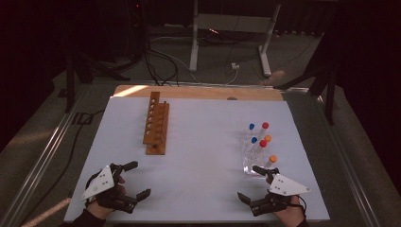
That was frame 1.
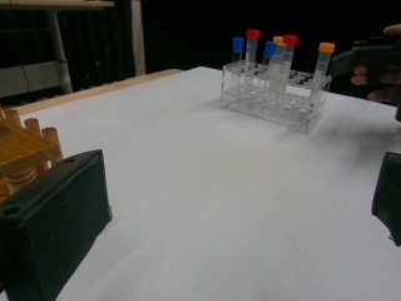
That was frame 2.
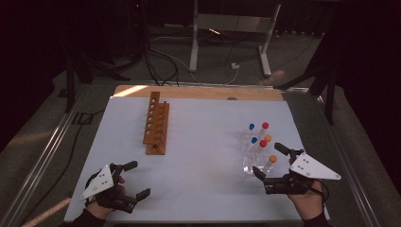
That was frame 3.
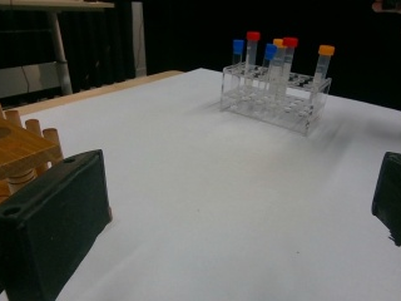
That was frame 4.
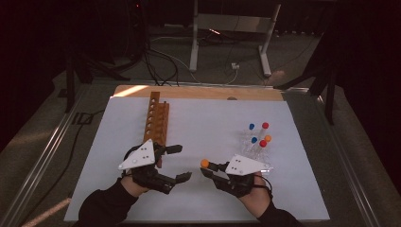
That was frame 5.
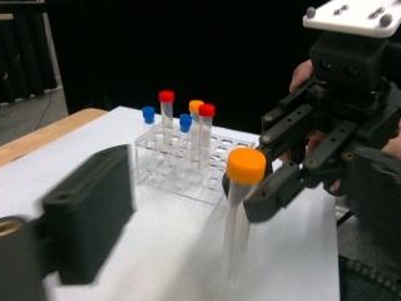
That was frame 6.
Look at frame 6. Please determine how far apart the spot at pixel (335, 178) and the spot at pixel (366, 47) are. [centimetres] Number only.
8.4
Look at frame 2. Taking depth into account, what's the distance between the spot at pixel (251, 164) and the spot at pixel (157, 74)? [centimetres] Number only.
50.4
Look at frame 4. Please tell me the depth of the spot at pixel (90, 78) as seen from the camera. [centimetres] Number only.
237.7
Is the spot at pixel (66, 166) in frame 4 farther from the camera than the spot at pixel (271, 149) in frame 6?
No.
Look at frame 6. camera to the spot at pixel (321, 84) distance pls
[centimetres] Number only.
20.7
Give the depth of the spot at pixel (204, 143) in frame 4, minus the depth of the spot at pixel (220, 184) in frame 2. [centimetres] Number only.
8.4
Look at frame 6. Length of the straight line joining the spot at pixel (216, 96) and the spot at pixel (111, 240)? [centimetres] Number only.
107.7
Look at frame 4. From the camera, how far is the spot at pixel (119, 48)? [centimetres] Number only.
246.9
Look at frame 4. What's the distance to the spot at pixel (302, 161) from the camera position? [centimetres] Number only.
33.4
